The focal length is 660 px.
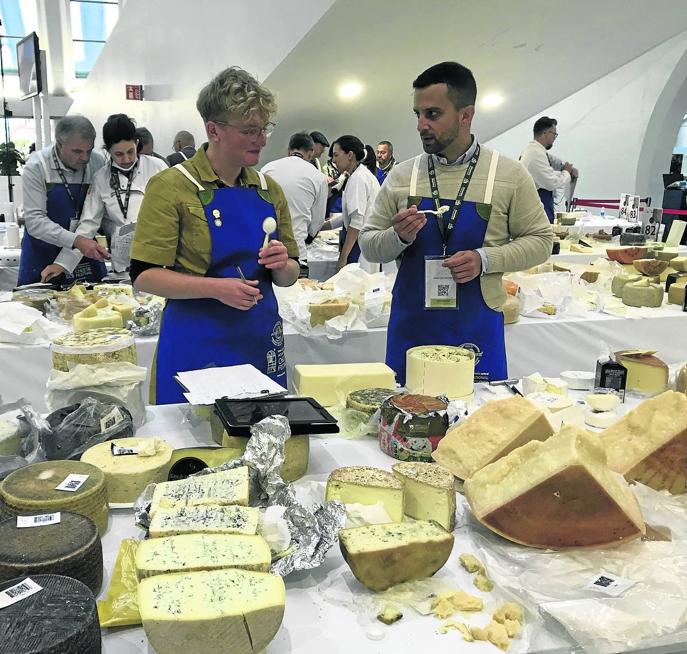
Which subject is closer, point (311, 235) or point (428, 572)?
point (428, 572)

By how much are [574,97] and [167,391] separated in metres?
12.9

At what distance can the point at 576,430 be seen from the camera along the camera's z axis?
1.23 m

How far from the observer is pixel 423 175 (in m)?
2.54

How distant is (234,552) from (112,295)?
2.53 meters

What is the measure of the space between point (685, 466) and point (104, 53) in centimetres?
1374

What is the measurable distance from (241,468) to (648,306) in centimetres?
298

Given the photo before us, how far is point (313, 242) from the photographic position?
20.8 feet

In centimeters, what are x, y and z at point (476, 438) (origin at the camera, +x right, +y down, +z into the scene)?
(29, 24, 144)

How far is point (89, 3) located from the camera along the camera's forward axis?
1579 centimetres

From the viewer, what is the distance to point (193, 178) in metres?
2.09

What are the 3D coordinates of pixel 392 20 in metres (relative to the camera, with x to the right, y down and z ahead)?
(0.44, -2.74, 5.90)

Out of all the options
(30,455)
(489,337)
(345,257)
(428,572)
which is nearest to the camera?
(428,572)

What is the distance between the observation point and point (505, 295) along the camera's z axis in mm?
2670

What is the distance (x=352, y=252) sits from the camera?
572cm

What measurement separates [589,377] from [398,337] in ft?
2.60

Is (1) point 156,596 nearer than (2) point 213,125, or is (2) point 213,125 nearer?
(1) point 156,596

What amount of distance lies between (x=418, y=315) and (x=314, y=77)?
5.06 m

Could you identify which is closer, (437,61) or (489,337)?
(489,337)

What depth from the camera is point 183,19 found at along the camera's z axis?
330 inches

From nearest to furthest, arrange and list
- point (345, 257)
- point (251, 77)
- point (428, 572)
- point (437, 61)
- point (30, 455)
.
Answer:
point (428, 572)
point (30, 455)
point (251, 77)
point (345, 257)
point (437, 61)

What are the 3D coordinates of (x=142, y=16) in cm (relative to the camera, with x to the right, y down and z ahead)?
(-308, -473, 1005)

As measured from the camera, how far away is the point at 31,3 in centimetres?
1662
